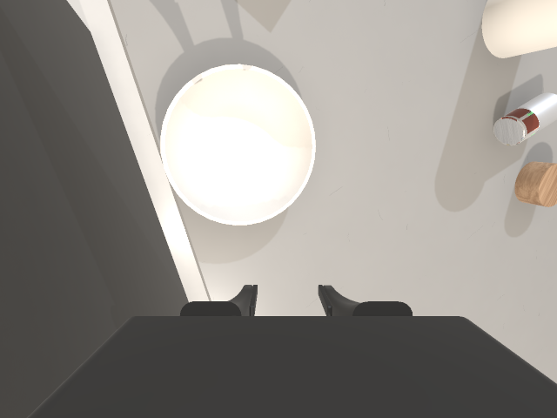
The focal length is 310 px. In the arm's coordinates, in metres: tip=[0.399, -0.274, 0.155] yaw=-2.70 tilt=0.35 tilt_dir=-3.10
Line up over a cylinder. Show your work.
Cylinder: at (537, 184)
Where the gripper would land: (236, 222)
Offset right in the picture: about 0.349 m
Offset up in the picture: about 0.017 m
Picture right, in the arm's axes = (cos(yaw), sin(yaw)) = (cos(-2.70), sin(-2.70)) = (-0.904, -0.427)
Picture up, in the arm's axes = (-sin(yaw), cos(yaw)) = (0.427, -0.904)
Move = offset right * picture right + offset up * picture up = 0.349 * (-0.904, -0.427) + 0.017 * (0.427, -0.904) = (-0.308, -0.164) m
Goal = tip + move = (0.399, -0.274) + (-0.308, -0.164) = (0.091, -0.438) m
Length of the move = sqrt((-0.308)^2 + (-0.164)^2) = 0.349 m
Lined up before the move (within 0.02 m)? 0.349 >= 0.02, so no
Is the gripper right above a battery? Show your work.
Battery: at (526, 119)
Where the gripper would land: (236, 222)
Offset right in the picture: about 0.301 m
Offset up in the picture: about 0.085 m
Picture right, in the arm's axes = (cos(yaw), sin(yaw)) = (cos(-2.70), sin(-2.70)) = (-0.904, -0.427)
Picture up, in the arm's axes = (-sin(yaw), cos(yaw)) = (0.427, -0.904)
Move = offset right * picture right + offset up * picture up = 0.301 * (-0.904, -0.427) + 0.085 * (0.427, -0.904) = (-0.236, -0.205) m
Goal = tip + move = (0.399, -0.274) + (-0.236, -0.205) = (0.163, -0.479) m
Length of the move = sqrt((-0.236)^2 + (-0.205)^2) = 0.313 m
Lined up (within 0.02 m)? 0.313 >= 0.02, so no
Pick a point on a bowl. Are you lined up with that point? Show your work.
Bowl: at (238, 144)
Where the gripper would land: (236, 222)
Offset right in the picture: about 0.007 m
Offset up in the picture: about 0.060 m
Picture right, in the arm's axes = (cos(yaw), sin(yaw)) = (cos(-2.70), sin(-2.70)) = (-0.904, -0.427)
Picture up, in the arm's axes = (-sin(yaw), cos(yaw)) = (0.427, -0.904)
Move = offset right * picture right + offset up * picture up = 0.007 * (-0.904, -0.427) + 0.060 * (0.427, -0.904) = (0.019, -0.057) m
Goal = tip + move = (0.399, -0.274) + (0.019, -0.057) = (0.418, -0.331) m
Length of the move = sqrt(0.019^2 + (-0.057)^2) = 0.060 m
Lined up (within 0.02 m)? 0.060 >= 0.02, so no
